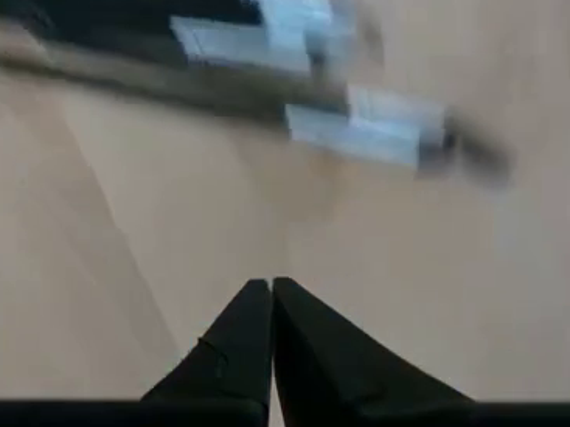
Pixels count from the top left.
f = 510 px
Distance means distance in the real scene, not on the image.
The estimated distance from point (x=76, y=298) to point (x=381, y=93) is 0.126 m.
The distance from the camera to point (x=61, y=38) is 0.163 m.
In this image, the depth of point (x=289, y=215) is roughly 0.170 m.
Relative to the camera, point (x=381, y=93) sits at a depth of 0.166 m.
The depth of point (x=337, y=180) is 0.169 m.
